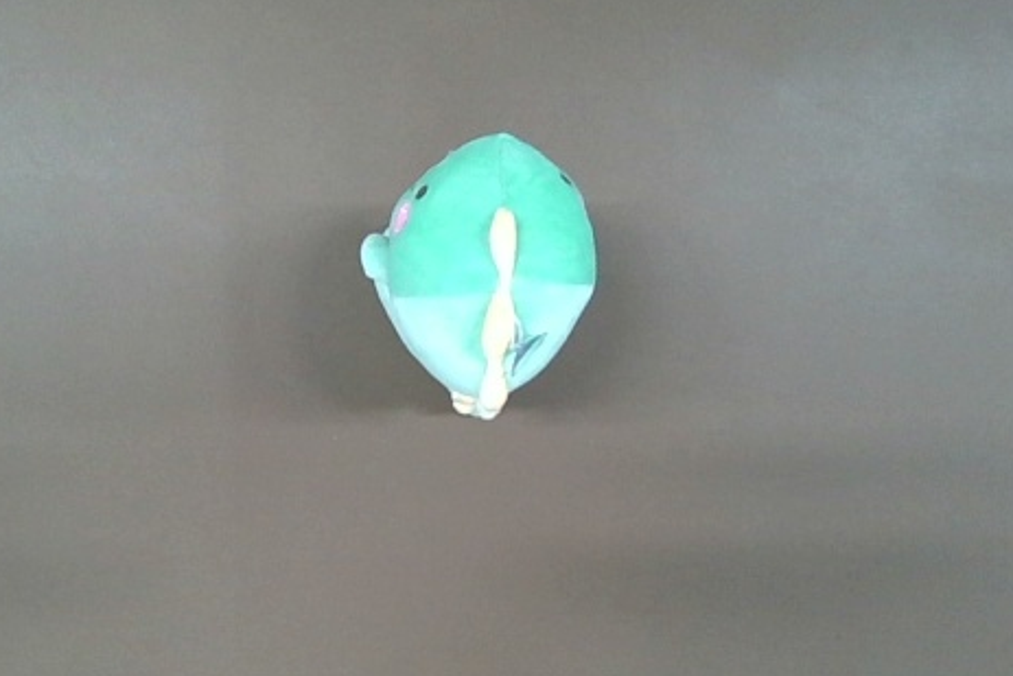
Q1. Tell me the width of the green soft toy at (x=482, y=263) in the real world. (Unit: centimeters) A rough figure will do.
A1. About 11 cm, judging by the image.

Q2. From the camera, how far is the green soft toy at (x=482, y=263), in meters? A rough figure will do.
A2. It's 0.38 m away.

